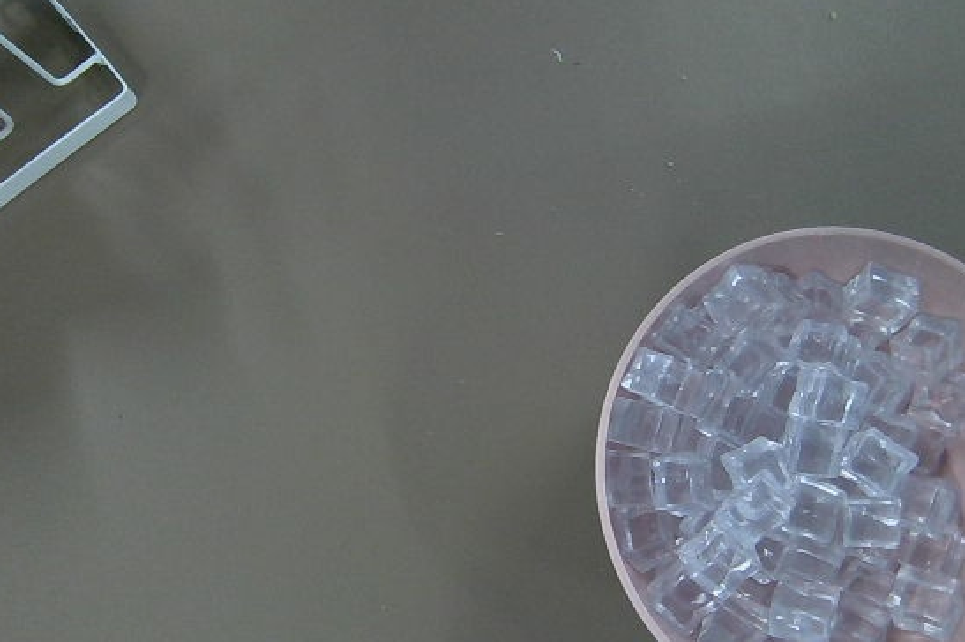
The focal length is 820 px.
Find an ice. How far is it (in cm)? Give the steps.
Position in the image: (928, 600)
Opposite edges: (918, 630), (936, 574)
Size in pixels = √((936 - 918)² + (630 - 574)²) = 59 px
True size ≈ 2.6 cm
Distance = focal length × true size / size in pixels = 820 × 2.6 / 59 = 36.1 cm
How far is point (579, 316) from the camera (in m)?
0.42
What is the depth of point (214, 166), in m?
0.43
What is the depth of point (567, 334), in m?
0.42
